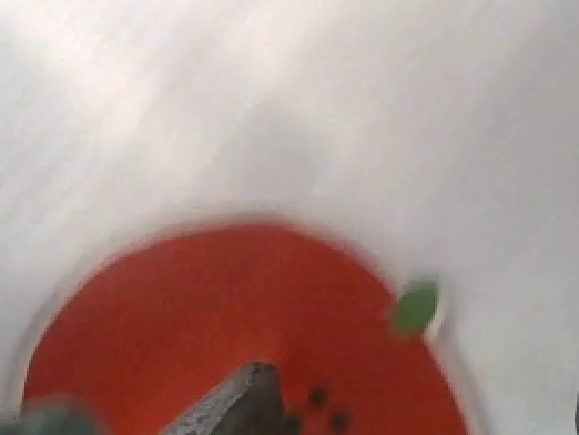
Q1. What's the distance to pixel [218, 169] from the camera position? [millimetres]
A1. Estimated at 159 millimetres.

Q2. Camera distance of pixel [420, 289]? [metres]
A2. Somewhere near 0.150 metres.

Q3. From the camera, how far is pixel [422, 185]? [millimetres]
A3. About 150 millimetres.

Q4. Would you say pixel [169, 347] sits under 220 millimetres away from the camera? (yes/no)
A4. yes

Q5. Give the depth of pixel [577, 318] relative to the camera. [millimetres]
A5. Its depth is about 144 millimetres.

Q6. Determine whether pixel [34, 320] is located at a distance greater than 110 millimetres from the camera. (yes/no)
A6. yes

